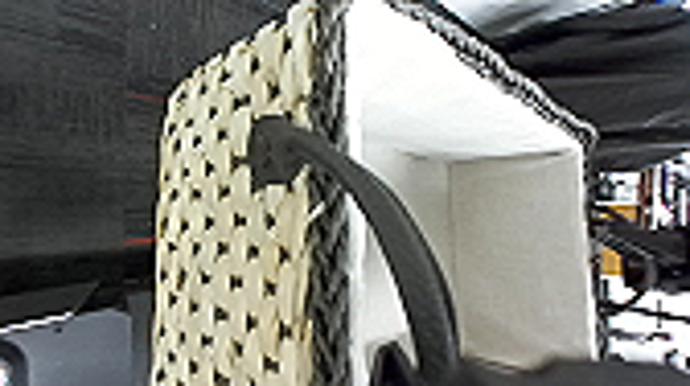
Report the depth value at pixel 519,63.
around 144.5 cm
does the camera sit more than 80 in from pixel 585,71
no
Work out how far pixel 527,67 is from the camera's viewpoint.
around 142.0 cm
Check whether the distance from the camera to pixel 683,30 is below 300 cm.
yes
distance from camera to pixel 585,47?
around 132.6 cm
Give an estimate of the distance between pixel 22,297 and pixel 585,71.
around 167.0 cm
